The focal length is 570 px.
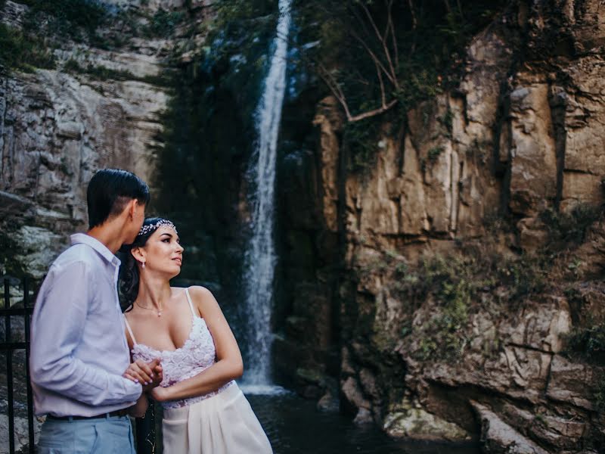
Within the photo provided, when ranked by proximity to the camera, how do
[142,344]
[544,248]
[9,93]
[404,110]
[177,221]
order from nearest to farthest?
[142,344]
[544,248]
[404,110]
[9,93]
[177,221]

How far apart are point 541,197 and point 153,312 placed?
728cm

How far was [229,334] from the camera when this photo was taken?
9.10 feet

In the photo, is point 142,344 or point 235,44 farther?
point 235,44

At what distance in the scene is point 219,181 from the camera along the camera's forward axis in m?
14.8

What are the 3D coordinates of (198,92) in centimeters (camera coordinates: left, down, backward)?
(293, -378, -1599)

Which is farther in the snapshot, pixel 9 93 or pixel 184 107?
pixel 184 107

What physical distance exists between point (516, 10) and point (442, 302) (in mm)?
4827

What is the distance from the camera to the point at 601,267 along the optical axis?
7.71 metres

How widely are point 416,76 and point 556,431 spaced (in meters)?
6.19

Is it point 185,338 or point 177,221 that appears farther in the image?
point 177,221

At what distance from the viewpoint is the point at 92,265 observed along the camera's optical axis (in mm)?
2129

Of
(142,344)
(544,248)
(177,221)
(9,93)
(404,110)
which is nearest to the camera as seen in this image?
(142,344)

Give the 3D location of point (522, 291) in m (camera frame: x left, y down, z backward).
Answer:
(-3.19, 0.94, -8.12)

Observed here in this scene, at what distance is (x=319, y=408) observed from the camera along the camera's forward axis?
978 cm

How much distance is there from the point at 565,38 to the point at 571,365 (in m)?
4.70

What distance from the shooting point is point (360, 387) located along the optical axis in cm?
933

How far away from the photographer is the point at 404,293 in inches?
367

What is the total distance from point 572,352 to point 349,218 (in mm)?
4541

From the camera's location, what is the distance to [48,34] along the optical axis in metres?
14.6

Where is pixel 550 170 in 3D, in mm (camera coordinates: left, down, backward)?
(-3774, -856, -8497)

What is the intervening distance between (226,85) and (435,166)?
7.19 m

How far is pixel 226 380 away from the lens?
2.66 meters
